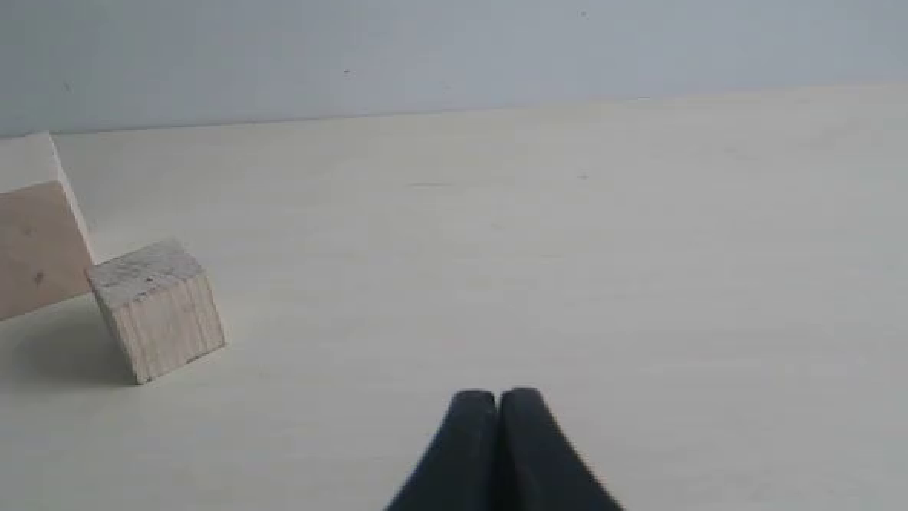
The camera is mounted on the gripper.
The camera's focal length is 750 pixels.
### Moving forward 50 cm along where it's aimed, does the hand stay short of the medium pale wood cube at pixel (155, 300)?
No

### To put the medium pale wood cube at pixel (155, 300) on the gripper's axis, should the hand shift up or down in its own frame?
The gripper should go down.

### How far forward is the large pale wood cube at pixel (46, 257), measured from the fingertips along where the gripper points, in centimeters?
32.7 cm ahead.

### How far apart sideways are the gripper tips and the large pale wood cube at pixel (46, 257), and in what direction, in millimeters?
262 mm left or so.

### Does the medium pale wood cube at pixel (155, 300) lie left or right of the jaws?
Confirmed: left.

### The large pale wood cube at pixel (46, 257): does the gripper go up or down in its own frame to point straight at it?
It's down in the gripper's frame.

